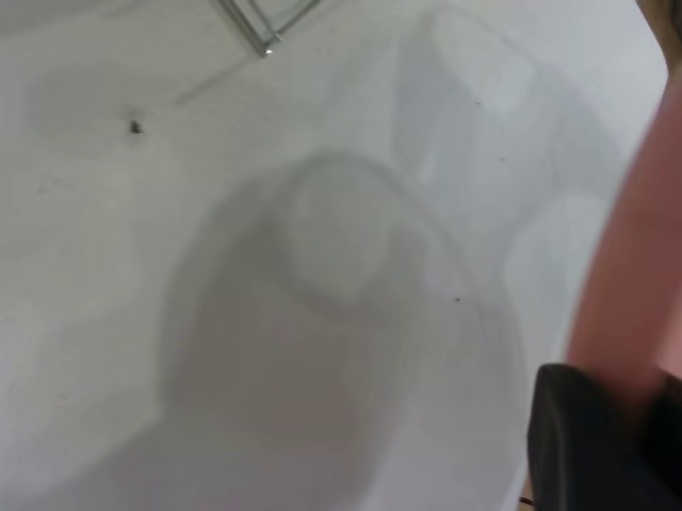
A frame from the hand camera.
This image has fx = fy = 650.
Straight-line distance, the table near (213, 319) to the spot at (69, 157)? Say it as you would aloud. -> Seven centimetres
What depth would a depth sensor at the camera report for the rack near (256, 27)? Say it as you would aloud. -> Twenty-seven centimetres
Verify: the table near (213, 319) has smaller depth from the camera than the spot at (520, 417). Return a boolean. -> True
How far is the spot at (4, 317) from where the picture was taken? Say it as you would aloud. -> Eighteen centimetres
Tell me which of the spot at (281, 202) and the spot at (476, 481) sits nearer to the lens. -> The spot at (281, 202)
